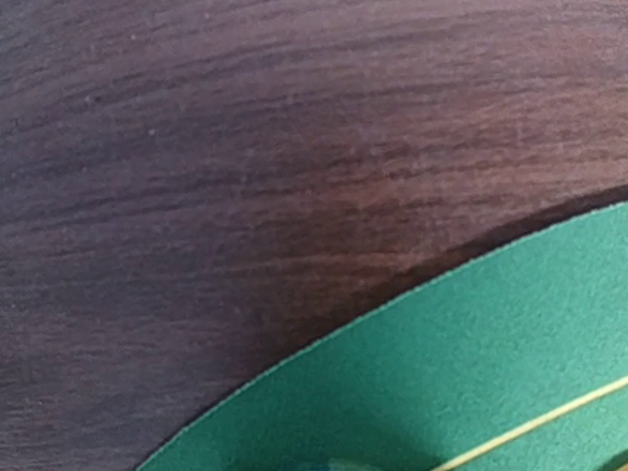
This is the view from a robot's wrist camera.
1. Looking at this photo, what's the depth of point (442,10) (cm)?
Estimated at 8.5 cm.
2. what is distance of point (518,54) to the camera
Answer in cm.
I'd say 8.4 cm.
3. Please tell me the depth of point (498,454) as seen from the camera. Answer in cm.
The depth is 8.7 cm.
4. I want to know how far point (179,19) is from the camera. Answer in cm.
Maybe 9.0 cm.
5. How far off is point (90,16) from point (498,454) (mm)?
Best guess: 124 mm.
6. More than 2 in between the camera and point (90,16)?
Yes
